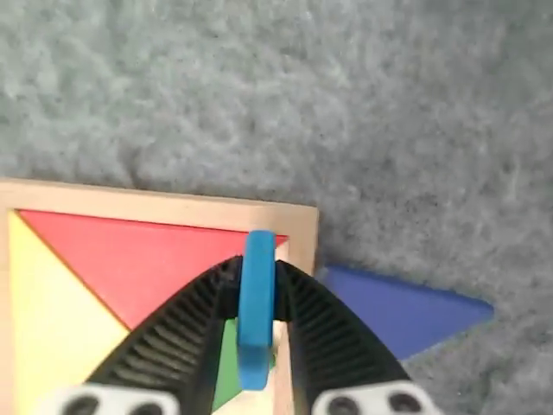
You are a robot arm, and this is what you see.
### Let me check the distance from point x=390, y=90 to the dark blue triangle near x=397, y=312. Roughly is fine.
approx 3in

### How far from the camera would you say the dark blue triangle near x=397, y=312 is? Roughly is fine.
Looks like 6in.

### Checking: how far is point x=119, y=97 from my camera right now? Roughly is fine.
Close to 6in.

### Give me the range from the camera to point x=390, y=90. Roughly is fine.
5in.

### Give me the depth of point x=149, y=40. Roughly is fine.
5in.

